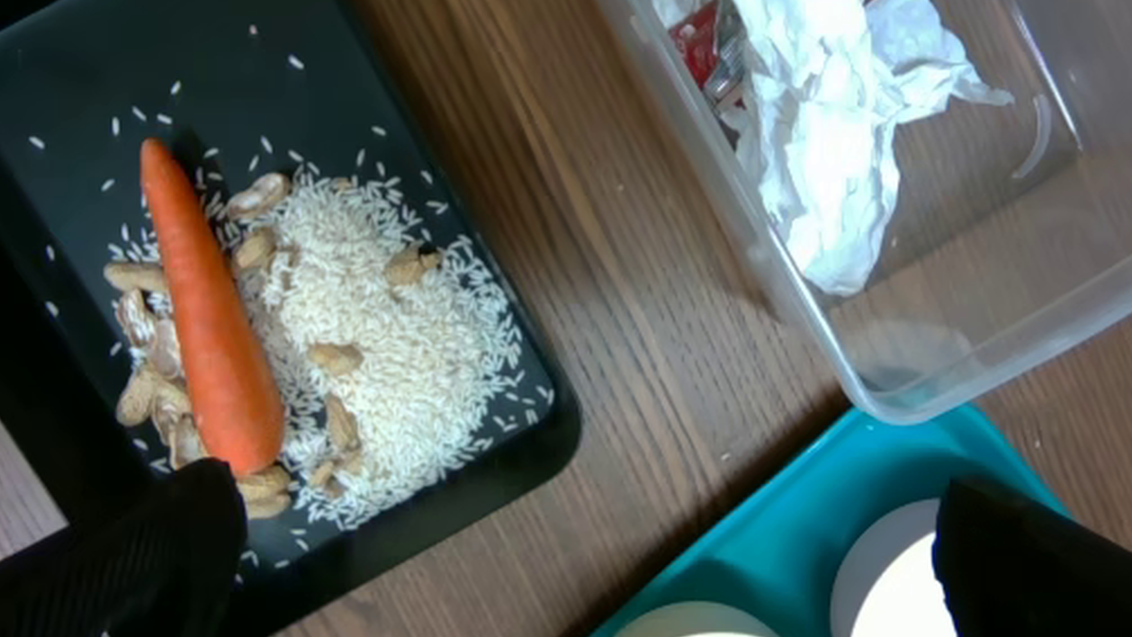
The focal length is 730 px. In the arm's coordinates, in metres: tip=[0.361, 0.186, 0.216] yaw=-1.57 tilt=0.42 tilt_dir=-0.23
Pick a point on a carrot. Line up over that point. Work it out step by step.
Carrot: at (237, 408)
Spot straight below the gripper: (538, 297)
Error right in the picture ≈ -0.116 m
Error up in the picture ≈ -0.040 m
Picture right, in the arm's axes = (cos(yaw), sin(yaw)) = (cos(-1.57), sin(-1.57)) = (0.001, -1.000)
Picture up, in the arm's axes = (-sin(yaw), cos(yaw)) = (1.000, 0.001)
Move = error right × picture right + error up × picture up = -0.116 × (0.001, -1.000) + (-0.040) × (1.000, 0.001) = (-0.040, 0.116) m
Target = tip + move = (0.361, 0.186) + (-0.040, 0.116) = (0.321, 0.302) m
Length of the move = √((-0.040)² + 0.116²) = 0.123 m
Lined up already (within 0.02 m)? 0.123 ≥ 0.02, so no
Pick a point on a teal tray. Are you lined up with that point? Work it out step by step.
Teal tray: at (761, 566)
Spot straight below the gripper: (538, 297)
Error right in the picture ≈ 0.101 m
Error up in the picture ≈ -0.122 m
Picture right, in the arm's axes = (cos(yaw), sin(yaw)) = (cos(-1.57), sin(-1.57)) = (0.001, -1.000)
Picture up, in the arm's axes = (-sin(yaw), cos(yaw)) = (1.000, 0.001)
Move = error right × picture right + error up × picture up = 0.101 × (0.001, -1.000) + (-0.122) × (1.000, 0.001) = (-0.122, -0.101) m
Target = tip + move = (0.361, 0.186) + (-0.122, -0.101) = (0.239, 0.085) m
Length of the move = √((-0.122)² + (-0.101)²) = 0.158 m
Lined up (within 0.02 m)? 0.158 ≥ 0.02, so no
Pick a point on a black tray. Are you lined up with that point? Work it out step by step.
Black tray: at (41, 34)
Spot straight below the gripper: (538, 297)
Error right in the picture ≈ -0.199 m
Error up in the picture ≈ 0.105 m
Picture right, in the arm's axes = (cos(yaw), sin(yaw)) = (cos(-1.57), sin(-1.57)) = (0.001, -1.000)
Picture up, in the arm's axes = (-sin(yaw), cos(yaw)) = (1.000, 0.001)
Move = error right × picture right + error up × picture up = -0.199 × (0.001, -1.000) + 0.105 × (1.000, 0.001) = (0.105, 0.199) m
Target = tip + move = (0.361, 0.186) + (0.105, 0.199) = (0.466, 0.385) m
Length of the move = √(0.105² + 0.199²) = 0.225 m
Lined up (within 0.02 m)? 0.225 ≥ 0.02, so no
